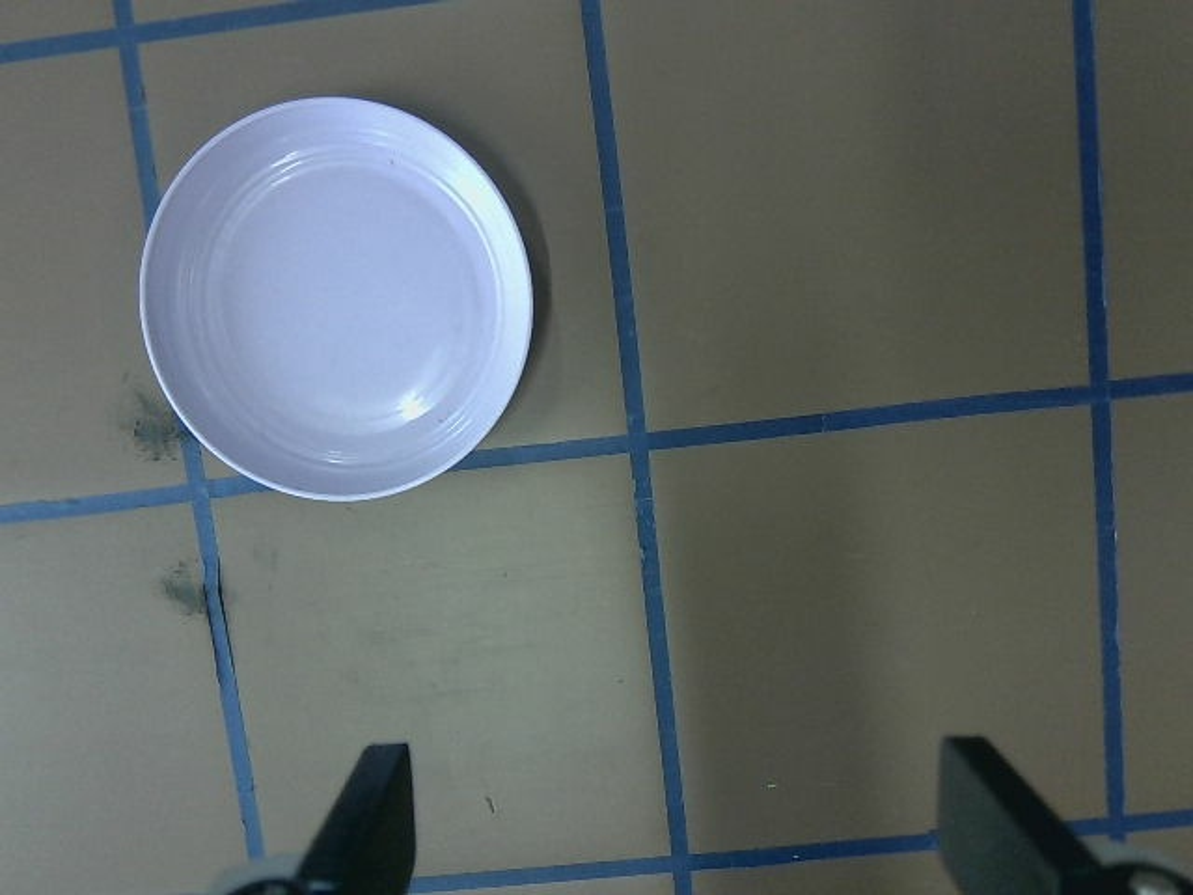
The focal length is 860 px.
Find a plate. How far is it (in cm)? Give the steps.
Position in the image: (338, 302)
Edge pixels: (336, 97), (336, 498)
Apparent span = 498 - 97 = 401 px
Physical span ≈ 20.0 cm
Distance = focal length · physical span / apparent span = 860 · 20.0 / 401 = 42.9 cm
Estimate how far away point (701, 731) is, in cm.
47.6
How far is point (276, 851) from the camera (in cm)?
49.3
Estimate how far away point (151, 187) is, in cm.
45.5
